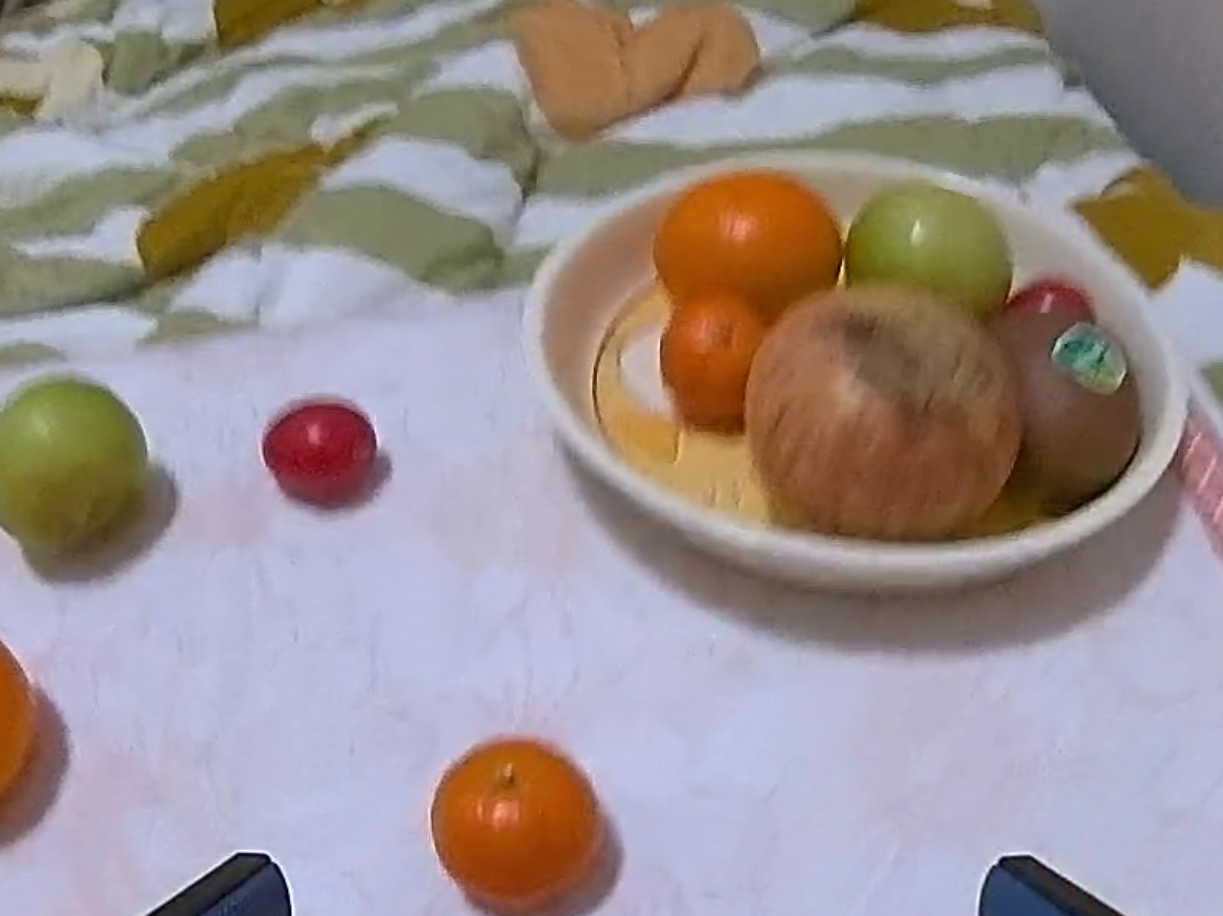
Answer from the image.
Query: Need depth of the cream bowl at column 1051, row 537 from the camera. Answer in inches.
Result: 10.9 in
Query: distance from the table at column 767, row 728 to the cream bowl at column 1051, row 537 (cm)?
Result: 8.7 cm
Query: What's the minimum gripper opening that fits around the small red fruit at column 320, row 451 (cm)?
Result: 3.4 cm
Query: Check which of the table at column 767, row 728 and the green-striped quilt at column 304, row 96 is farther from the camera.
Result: the green-striped quilt
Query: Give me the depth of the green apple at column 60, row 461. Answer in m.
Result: 0.302 m
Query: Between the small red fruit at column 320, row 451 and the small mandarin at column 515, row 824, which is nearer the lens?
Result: the small mandarin
